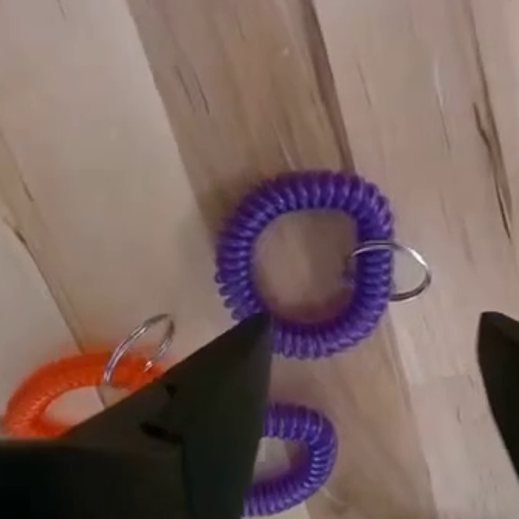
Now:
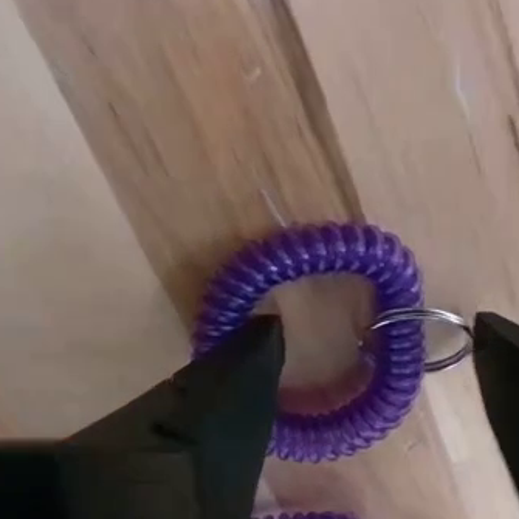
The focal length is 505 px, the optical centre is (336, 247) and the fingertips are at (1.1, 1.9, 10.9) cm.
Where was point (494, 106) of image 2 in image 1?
[463, 95]
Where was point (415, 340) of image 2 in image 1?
[386, 267]
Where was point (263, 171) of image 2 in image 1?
[283, 126]
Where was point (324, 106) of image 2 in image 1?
[332, 82]
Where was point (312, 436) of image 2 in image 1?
[299, 339]
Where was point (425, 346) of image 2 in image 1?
[392, 273]
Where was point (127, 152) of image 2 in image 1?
[185, 104]
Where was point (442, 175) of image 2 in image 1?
[418, 144]
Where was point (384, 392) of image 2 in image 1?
[359, 309]
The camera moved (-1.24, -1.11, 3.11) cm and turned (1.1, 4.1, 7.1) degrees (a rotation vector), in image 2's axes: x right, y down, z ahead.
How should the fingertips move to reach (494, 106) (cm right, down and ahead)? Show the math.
Match in image 1: (463, 95)
Lens distortion: small
With the camera's turn undone = (463, 95) rotated by (-1.1, -4.1, -7.1) degrees = (406, 96)
Parallax in x = 406 − 494 = -88 px
Pixels from centre = 406 − 336 = 70 px
Depth = (focal length × move right − pixels from centre × move ahead) ÷ parallax = (505 × (-1.24) − 70 × 3.11) ÷ (-88) = (-626.2 − 217.7) ÷ (-88) = -843.9 ÷ (-88) = 9.6 cm
Right of the camera = (x − centre x) × depth ÷ focal length = (494 − 336) × 9.6 ÷ 505 = 3.0 cm
Down from the camera = (y − centre y) × depth ÷ focal length = (106 − 247) × 9.6 ÷ 505 = -2.7 cm
Offset = (right, down, depth) − fingertips = (3.0, -2.7, 9.6) − (1.1, 1.9, 10.9) = (1.9, -4.6, -1.3) cm
Between the fingers? no
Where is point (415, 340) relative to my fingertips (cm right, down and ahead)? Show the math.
Match in image 1: (386, 267)
Lens distortion: small
With the camera's turn undone = (386, 267) rotated by (-1.1, -4.1, -7.1) degrees = (352, 273)
Parallax in y = 273 − 340 = -67 px
Pixels from centre = 273 − 247 = 26 px
Depth = (focal length × move down − pixels from centre × move ahead) ÷ parallax = (505 × (-1.11) − 26 × 3.11) ÷ (-67) = (-560.55 − 80.86) ÷ (-67) = -641.41 ÷ (-67) = 9.6 cm
Right of the camera = (x − centre x) × depth ÷ focal length = (415 − 336) × 9.6 ÷ 505 = 1.5 cm
Down from the camera = (y − centre y) × depth ÷ focal length = (340 − 247) × 9.6 ÷ 505 = 1.8 cm
Offset = (right, down, depth) − fingertips = (1.5, 1.8, 9.6) − (1.1, 1.9, 10.9) = (0.4, -0.1, -1.3) cm
Between the fingers? yes
